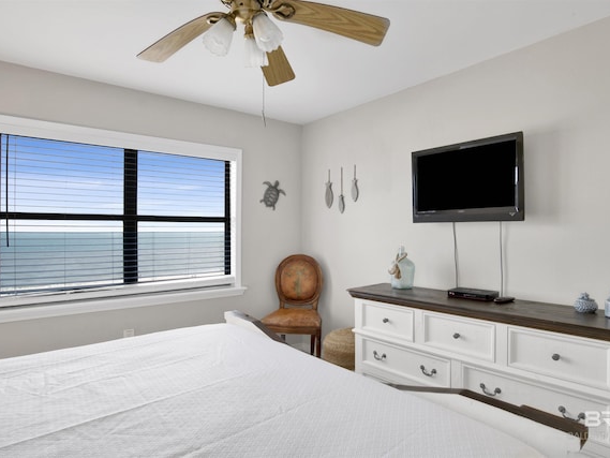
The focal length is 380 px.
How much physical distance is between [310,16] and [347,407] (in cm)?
151

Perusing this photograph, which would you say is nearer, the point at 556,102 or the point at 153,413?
the point at 153,413

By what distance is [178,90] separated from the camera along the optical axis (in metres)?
3.15

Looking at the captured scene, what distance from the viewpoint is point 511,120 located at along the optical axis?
243 centimetres

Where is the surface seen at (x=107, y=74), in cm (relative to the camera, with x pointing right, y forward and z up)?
(-145, 282, 114)

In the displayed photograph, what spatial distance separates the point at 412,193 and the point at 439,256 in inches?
20.7

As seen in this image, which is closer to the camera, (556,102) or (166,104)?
(556,102)

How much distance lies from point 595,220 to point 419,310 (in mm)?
1101

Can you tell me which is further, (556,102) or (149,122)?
(149,122)

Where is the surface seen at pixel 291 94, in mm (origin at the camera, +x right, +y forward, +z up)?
(-117, 3234, 1143)

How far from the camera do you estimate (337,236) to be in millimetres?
3744

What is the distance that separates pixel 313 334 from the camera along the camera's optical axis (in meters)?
3.36

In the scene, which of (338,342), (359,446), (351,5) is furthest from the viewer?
(338,342)

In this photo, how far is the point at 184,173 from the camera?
3.52 metres

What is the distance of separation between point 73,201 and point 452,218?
9.23 feet

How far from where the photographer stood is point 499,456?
980mm

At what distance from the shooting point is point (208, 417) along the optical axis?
121cm

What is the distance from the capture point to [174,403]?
51.8 inches

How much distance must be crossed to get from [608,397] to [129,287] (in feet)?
10.4

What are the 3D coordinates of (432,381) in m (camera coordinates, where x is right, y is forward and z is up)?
(0.80, 2.35, -0.95)

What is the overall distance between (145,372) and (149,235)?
1.91m

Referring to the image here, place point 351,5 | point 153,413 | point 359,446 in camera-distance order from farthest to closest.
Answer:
point 351,5 > point 153,413 > point 359,446

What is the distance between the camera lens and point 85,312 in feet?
9.59
